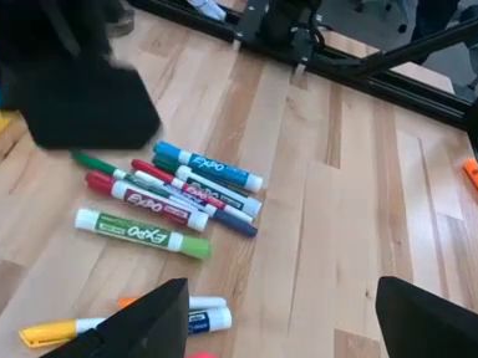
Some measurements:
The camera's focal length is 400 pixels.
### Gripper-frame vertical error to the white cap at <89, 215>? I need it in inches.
2 inches down.

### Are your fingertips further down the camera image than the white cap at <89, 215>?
Yes.

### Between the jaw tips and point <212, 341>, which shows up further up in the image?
The jaw tips.

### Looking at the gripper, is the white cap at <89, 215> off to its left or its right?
Left!

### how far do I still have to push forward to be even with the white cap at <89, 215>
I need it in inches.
About 9 inches.

